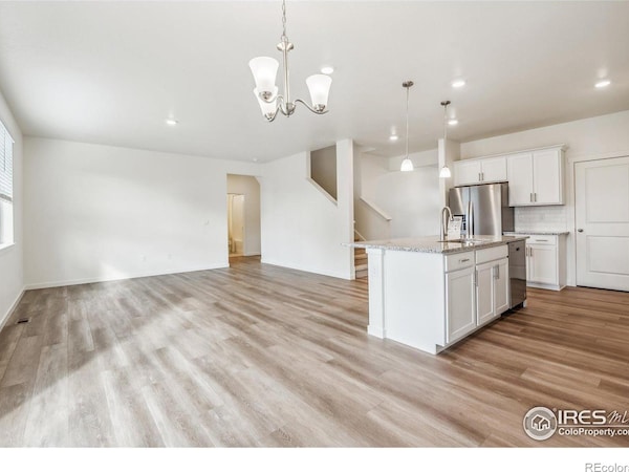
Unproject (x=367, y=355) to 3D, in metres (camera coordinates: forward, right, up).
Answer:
(2.60, 0.45, -1.01)

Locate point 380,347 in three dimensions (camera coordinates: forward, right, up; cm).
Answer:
(275, 59, -100)

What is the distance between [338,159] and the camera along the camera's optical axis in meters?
6.11

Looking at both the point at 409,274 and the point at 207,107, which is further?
the point at 207,107

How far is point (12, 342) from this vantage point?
303 centimetres

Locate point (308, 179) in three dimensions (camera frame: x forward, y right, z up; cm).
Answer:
(693, -13, 127)

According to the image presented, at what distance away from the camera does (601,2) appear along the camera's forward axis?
7.20 feet

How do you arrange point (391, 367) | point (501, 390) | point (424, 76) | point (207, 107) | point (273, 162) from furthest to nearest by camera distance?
point (273, 162) > point (207, 107) > point (424, 76) > point (391, 367) > point (501, 390)

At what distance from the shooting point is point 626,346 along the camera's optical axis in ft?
8.63

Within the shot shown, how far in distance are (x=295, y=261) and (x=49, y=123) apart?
5058 millimetres

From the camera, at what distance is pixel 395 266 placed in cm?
290

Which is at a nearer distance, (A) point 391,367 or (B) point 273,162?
(A) point 391,367

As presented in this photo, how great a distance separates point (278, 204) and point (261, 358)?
5.68 meters

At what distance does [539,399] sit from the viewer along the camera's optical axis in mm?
1914

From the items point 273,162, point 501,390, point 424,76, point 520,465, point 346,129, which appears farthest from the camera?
point 273,162

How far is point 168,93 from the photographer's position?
145 inches

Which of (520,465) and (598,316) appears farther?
(598,316)

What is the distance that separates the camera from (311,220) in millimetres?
6868

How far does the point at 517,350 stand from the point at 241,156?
6622 millimetres

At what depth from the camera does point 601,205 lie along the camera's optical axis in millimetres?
4683

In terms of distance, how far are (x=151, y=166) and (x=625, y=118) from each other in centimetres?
840

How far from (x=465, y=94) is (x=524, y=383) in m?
3.27

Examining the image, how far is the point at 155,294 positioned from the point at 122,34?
370 centimetres
